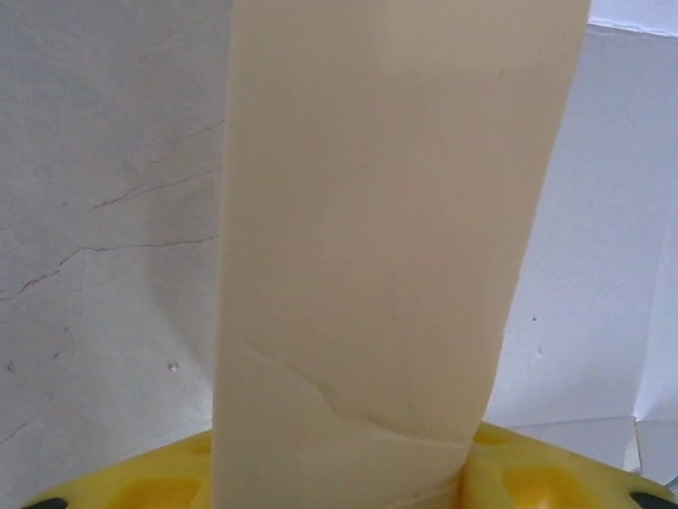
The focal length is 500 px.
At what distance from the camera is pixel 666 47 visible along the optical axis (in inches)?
8.93

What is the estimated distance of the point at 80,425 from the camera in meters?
0.20

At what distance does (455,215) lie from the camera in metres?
0.06

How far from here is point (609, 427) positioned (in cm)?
26.9

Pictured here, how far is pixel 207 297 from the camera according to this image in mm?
204

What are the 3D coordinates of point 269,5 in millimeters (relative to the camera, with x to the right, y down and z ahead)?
(-7, -27, 53)

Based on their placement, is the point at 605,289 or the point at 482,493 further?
the point at 605,289

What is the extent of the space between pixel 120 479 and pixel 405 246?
5.0 cm

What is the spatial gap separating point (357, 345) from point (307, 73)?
0.03 m

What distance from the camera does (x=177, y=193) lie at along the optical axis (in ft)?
0.63

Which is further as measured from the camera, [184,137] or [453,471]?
[184,137]

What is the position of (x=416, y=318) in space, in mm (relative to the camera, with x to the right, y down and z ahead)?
(10, 8, 63)

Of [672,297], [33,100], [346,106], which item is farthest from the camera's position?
[672,297]

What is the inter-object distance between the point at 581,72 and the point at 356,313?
210mm

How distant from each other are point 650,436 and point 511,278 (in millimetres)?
284

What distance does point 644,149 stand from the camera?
236 millimetres

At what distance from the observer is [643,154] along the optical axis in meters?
0.24

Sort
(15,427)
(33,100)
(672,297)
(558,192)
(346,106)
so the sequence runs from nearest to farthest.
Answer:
(346,106) < (33,100) < (15,427) < (558,192) < (672,297)

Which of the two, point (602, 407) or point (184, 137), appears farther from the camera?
point (602, 407)

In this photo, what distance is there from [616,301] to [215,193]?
204mm

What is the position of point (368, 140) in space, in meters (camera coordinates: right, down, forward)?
(0.003, -0.013, 0.057)

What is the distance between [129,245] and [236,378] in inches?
5.87

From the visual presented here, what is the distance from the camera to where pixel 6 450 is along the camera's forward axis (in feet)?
0.65
